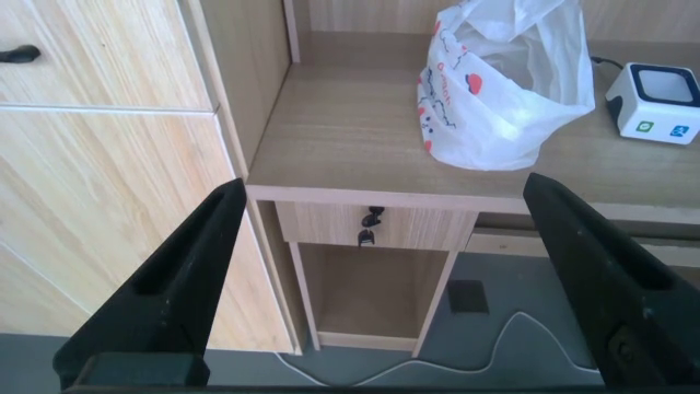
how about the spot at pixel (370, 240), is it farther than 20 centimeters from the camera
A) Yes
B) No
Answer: A)
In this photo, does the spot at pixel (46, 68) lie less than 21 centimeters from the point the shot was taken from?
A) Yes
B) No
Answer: B)
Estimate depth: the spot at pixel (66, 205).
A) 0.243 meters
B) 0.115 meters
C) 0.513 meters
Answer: C)
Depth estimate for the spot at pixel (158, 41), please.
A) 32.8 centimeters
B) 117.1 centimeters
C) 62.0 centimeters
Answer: A)
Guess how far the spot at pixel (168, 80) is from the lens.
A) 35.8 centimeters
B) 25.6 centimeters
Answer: A)
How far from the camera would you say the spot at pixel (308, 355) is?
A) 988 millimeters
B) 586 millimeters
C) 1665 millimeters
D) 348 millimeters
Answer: A)
